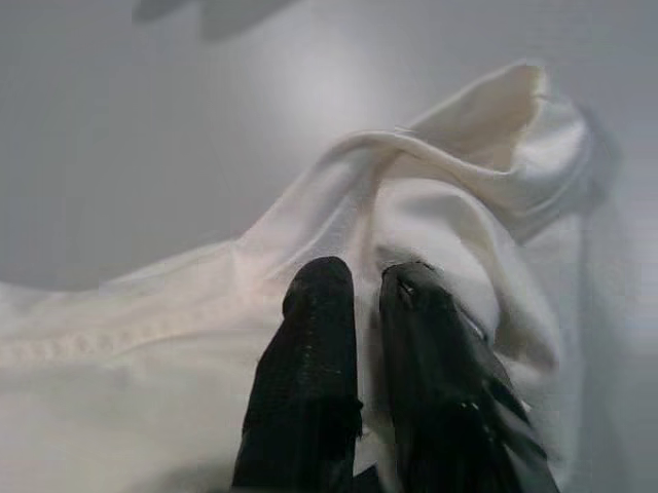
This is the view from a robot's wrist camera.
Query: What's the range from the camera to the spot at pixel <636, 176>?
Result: 0.115 m
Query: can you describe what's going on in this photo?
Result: a gripper is reaching in from the bottom of the view over a piece of crumpled fabric with a stitched seam. the fabric lies on a plain, smooth surface, bunched up into folds on the right and flatter on the left. there's a soft glare on the surface and some shadow along the top edge.
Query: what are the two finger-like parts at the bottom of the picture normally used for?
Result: they're gripper fingers, used for grasping and holding things.
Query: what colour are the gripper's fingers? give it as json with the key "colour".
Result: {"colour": "black"}
